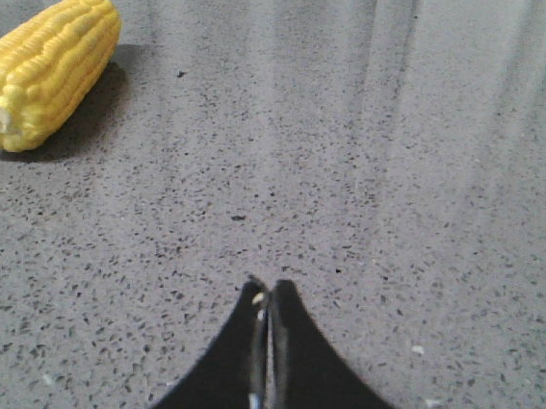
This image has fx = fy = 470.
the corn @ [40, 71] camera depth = 222 millimeters
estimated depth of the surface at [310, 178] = 234 millimeters
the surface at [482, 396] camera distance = 148 millimeters
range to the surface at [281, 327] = 92 millimeters
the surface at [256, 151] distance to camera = 251 millimeters
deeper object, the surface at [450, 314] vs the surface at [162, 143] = the surface at [162, 143]
